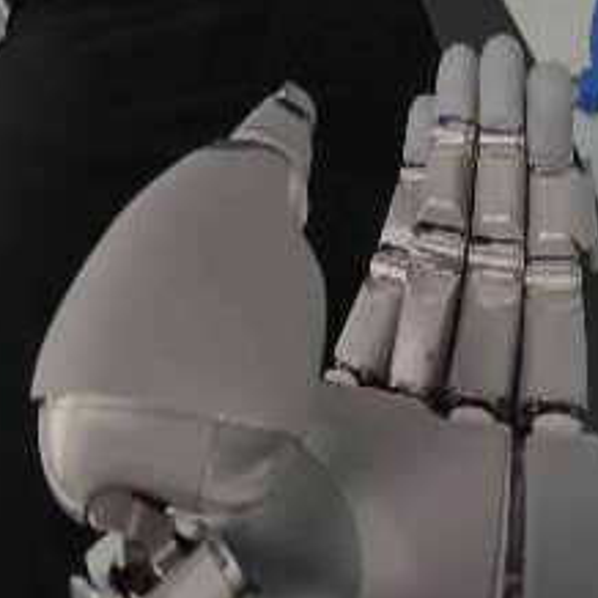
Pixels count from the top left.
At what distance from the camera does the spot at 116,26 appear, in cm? 106.0
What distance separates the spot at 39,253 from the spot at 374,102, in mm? 935
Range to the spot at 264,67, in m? 0.873
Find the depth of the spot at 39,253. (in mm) 887
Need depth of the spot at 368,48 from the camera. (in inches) 32.4
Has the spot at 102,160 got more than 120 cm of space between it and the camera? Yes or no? No.
